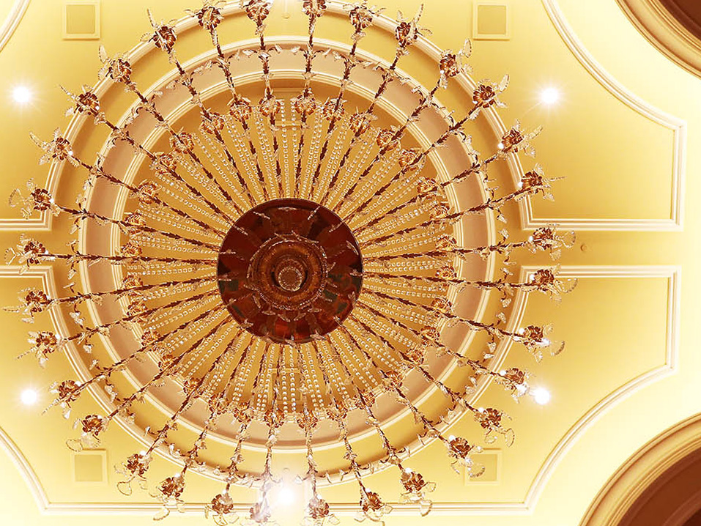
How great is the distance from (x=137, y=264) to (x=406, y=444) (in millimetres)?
2993

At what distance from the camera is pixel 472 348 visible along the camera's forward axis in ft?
23.0

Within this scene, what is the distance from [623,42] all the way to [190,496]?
5.51m

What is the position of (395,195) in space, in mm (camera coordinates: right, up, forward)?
(375, 566, 6231)

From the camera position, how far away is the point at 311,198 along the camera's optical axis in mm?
5017

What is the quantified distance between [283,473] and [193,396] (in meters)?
2.20

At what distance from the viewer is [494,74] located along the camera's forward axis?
650 cm

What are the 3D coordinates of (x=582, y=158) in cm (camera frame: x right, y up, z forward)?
(202, 92, 663)

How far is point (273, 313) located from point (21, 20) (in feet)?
11.0

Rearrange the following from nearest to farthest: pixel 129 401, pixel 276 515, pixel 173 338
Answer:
1. pixel 129 401
2. pixel 173 338
3. pixel 276 515

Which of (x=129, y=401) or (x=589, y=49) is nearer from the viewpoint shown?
(x=129, y=401)

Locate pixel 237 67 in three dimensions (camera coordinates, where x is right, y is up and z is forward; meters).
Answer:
(-0.96, 1.66, 6.16)

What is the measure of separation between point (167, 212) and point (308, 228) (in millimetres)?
1381

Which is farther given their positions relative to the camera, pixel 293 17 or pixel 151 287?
pixel 293 17

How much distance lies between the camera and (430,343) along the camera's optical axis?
5.00 meters

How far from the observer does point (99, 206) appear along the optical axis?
6.26 m

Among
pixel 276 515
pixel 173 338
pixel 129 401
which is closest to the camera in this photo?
pixel 129 401

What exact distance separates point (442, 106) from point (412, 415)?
2.81 m

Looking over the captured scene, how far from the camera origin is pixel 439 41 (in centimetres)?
632

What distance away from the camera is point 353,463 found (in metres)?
4.77

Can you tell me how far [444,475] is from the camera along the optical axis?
7.06 metres

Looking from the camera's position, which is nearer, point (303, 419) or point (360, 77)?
point (303, 419)

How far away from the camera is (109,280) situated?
6.51 m
